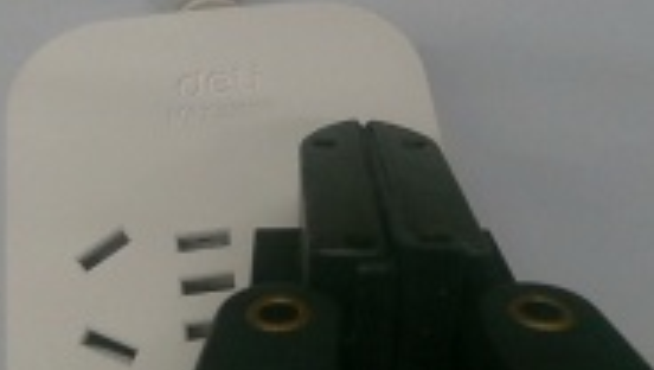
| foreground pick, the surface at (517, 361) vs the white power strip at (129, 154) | The surface at (517, 361). |
